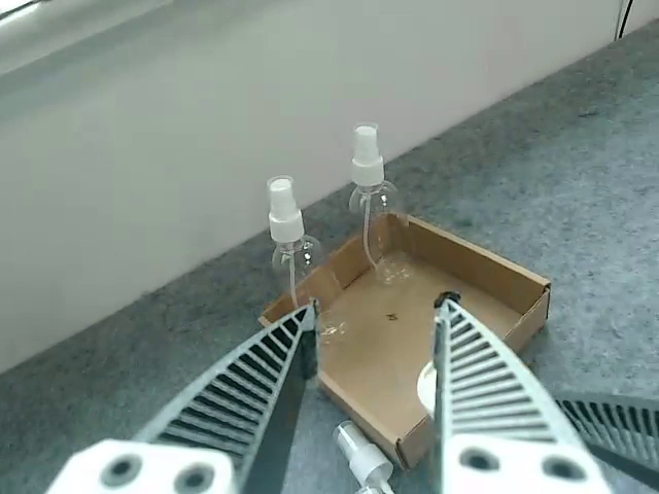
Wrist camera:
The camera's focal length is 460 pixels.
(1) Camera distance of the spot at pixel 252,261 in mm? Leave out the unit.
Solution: 473
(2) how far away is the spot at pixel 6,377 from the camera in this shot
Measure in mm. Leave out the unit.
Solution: 450
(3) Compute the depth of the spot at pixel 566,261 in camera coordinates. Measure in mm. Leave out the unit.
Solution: 369
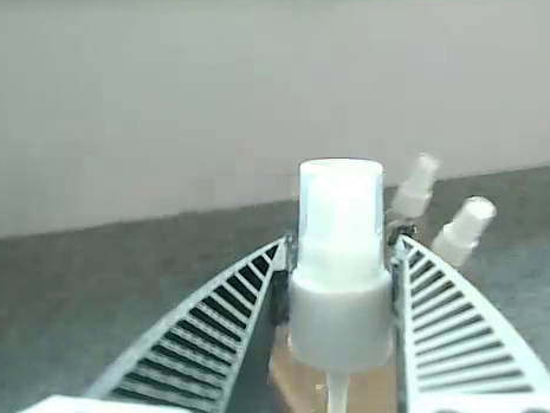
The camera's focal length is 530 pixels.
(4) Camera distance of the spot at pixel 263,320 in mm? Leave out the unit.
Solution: 114
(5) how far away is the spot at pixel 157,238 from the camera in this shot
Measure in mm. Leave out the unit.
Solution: 506
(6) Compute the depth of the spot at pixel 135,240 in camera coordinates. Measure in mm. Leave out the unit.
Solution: 503
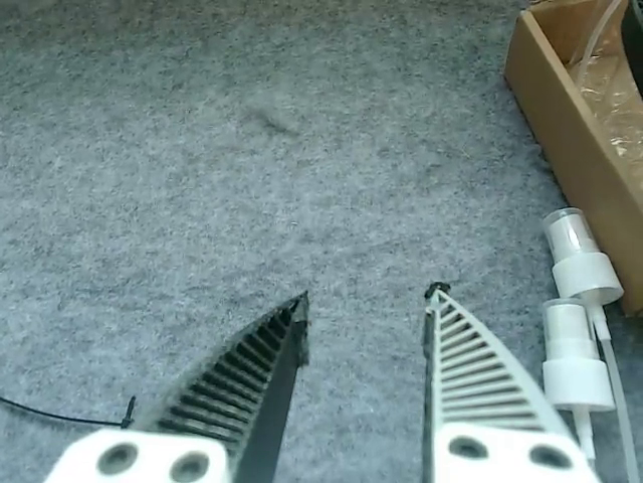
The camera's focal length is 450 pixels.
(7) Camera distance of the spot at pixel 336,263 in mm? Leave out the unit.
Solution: 217
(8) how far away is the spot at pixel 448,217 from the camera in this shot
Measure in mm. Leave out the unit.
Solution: 223
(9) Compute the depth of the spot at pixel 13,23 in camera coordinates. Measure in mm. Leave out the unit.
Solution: 328
